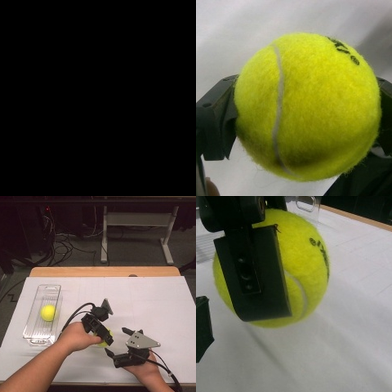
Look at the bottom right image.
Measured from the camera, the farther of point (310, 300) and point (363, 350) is point (363, 350).
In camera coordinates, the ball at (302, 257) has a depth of 9 cm.
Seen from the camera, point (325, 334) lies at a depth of 18 cm.
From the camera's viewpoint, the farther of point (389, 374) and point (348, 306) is point (348, 306).
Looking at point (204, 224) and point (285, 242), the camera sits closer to point (204, 224).
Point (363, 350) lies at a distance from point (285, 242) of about 13 cm.
